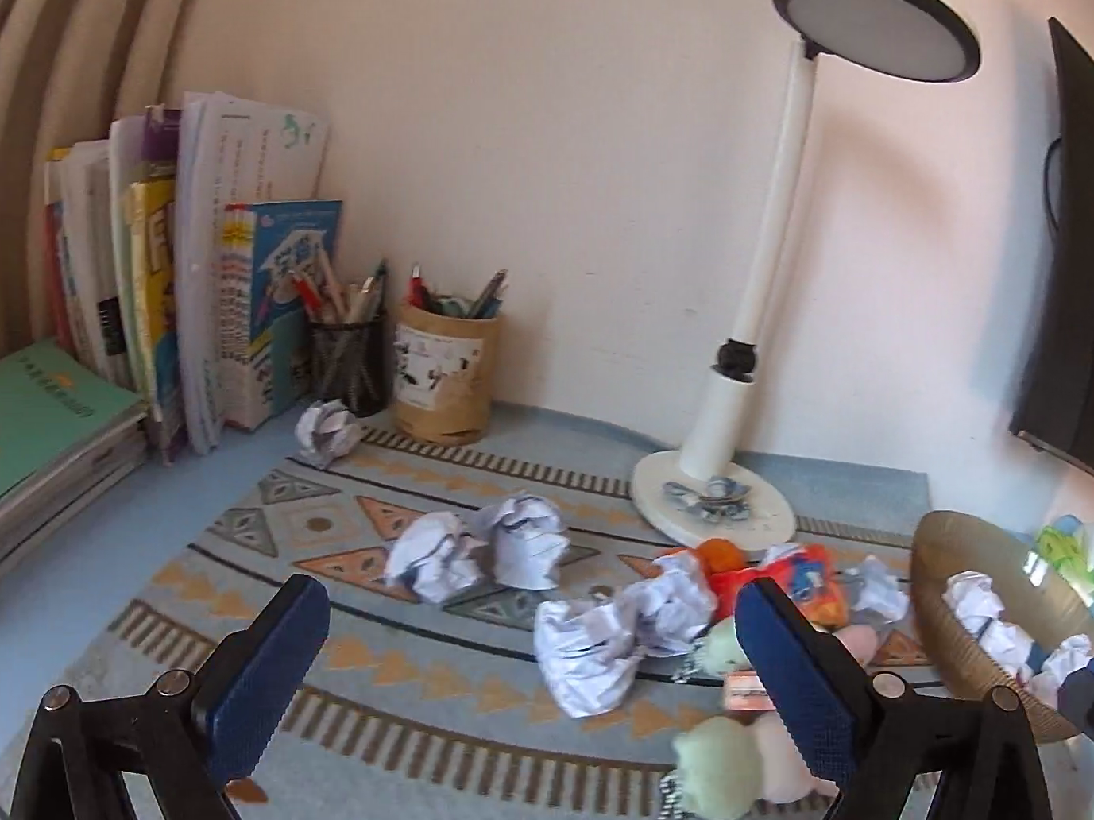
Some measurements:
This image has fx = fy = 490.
**Question:** Width of the tan round pen holder @ column 442, row 390 please. Answer in a sentence.
**Answer:** I'd put it at 3.5 in.

**Question:** What is the distance between the camera and the tan round pen holder @ column 442, row 390? Tell me briefly.
**Answer:** Roughly 16.8 in.

